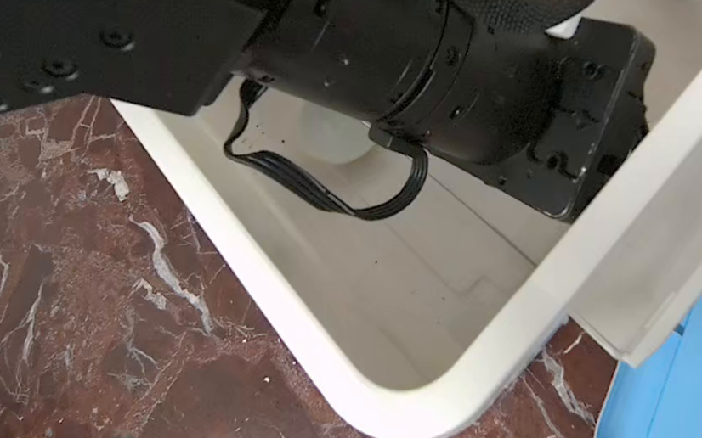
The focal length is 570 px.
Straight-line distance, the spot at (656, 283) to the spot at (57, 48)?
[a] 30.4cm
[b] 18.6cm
[b] 18.6cm
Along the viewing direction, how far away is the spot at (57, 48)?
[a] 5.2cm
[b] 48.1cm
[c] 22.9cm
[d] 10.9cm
[d] 10.9cm
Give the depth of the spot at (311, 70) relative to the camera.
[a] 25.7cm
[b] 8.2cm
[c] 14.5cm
[c] 14.5cm
